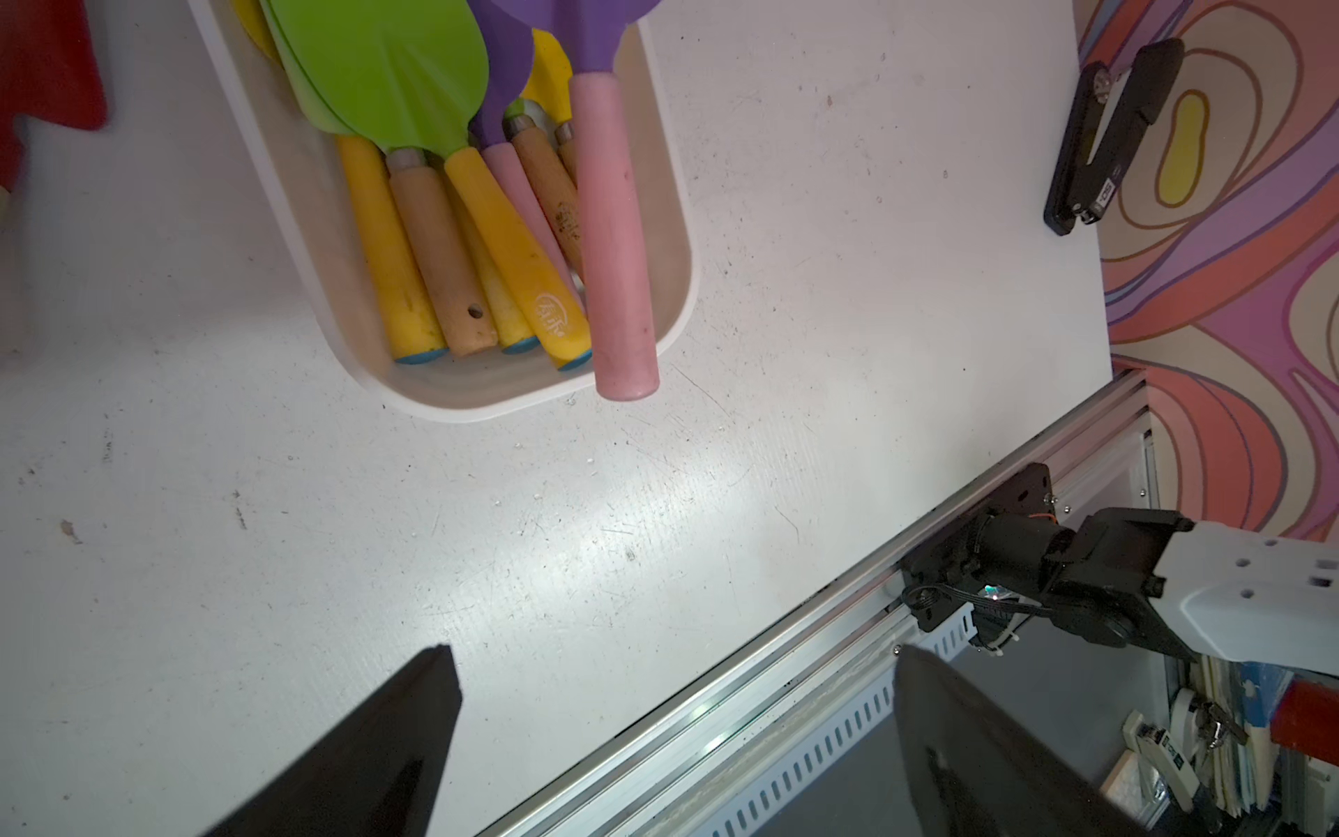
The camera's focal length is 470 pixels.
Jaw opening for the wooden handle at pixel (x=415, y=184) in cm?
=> 2.2
